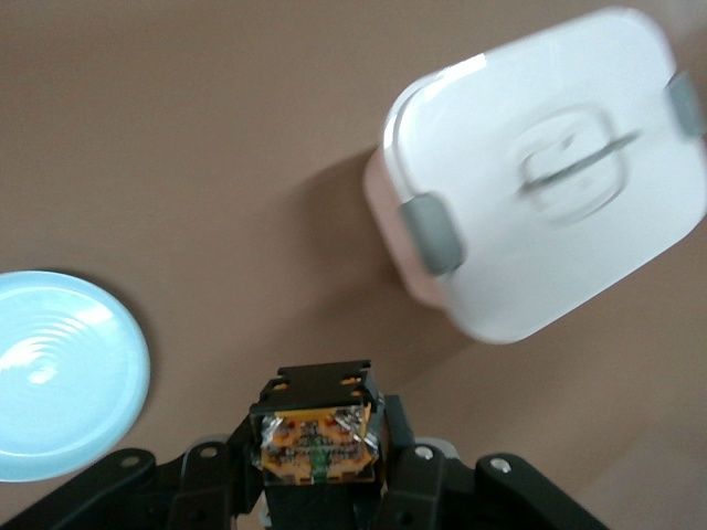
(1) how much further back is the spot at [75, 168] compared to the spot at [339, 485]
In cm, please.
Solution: About 29.4cm.
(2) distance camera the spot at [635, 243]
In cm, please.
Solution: About 40.8cm.
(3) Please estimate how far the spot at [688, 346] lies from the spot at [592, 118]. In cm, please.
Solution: About 44.4cm.
